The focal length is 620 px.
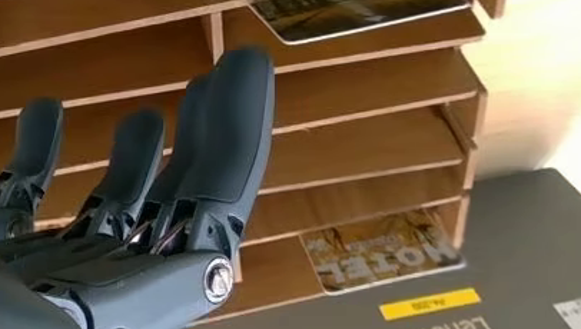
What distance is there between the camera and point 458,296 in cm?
47.0

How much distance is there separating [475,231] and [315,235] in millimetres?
294

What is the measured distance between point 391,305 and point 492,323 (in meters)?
0.066

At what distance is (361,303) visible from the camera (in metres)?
0.460

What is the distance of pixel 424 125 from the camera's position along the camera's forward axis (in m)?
0.267

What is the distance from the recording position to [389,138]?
0.262 m

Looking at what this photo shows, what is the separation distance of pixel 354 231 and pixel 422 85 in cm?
6.3

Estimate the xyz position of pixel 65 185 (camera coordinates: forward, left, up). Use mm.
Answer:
(219, 83, -8)

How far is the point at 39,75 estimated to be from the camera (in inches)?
7.70

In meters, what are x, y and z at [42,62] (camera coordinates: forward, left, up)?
(0.199, 0.085, 0.035)

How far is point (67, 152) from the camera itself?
20.9 centimetres

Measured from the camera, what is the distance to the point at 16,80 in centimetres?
19.3

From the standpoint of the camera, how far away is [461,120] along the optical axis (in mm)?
263

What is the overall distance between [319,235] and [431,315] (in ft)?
0.751

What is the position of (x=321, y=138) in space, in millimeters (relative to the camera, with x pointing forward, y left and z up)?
(256, -11, 11)

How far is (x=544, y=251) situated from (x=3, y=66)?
432mm

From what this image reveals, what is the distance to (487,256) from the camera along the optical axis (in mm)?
499

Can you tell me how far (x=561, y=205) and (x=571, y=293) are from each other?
93mm
